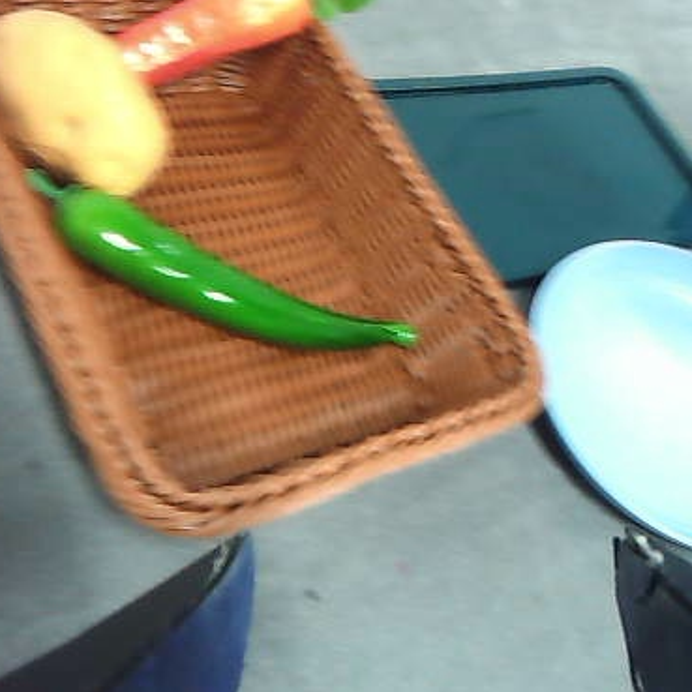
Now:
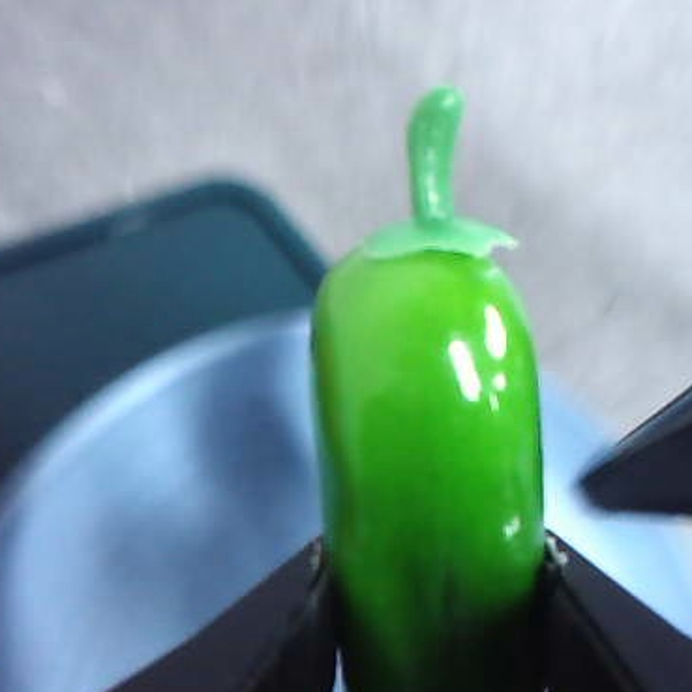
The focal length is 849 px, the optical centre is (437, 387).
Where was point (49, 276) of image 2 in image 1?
[514, 98]
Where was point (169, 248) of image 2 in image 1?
[577, 100]
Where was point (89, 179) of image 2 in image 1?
[530, 52]
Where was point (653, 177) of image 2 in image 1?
out of view
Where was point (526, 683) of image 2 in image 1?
moved
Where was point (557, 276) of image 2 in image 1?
out of view
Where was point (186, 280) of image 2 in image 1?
[587, 120]
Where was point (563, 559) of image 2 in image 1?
on the gripper
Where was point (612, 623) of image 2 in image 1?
on the gripper
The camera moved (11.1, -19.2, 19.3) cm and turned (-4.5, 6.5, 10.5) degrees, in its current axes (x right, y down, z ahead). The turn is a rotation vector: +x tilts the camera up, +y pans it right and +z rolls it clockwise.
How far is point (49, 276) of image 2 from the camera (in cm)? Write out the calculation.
In image 1: (514, 98)
Lens distortion: small
Corrected for the turn = (514, 98) rotated by (4.5, -6.5, -10.5) degrees = (357, 21)
Parallax in x = 357 − 49 = 308 px
Pixels from centre = 357 − 437 = -80 px
Depth = (focal length × move right − pixels from centre × move ahead) ÷ parallax = (849 × 11.1 − (-80) × 19.3) ÷ 308 = (9423.9 − (-1544)) ÷ 308 = 10967.9 ÷ 308 = 35.6 cm
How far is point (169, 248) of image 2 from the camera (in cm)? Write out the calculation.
In image 1: (577, 100)
Lens distortion: small
Corrected for the turn = (577, 100) rotated by (4.5, -6.5, -10.5) degrees = (421, 14)
Parallax in x = 421 − 169 = 252 px
Pixels from centre = 421 − 437 = -16 px
Depth = (focal length × move right − pixels from centre × move ahead) ÷ parallax = (849 × 11.1 − (-16) × 19.3) ÷ 252 = (9423.9 − (-308.8)) ÷ 252 = 9732.7 ÷ 252 = 38.6 cm
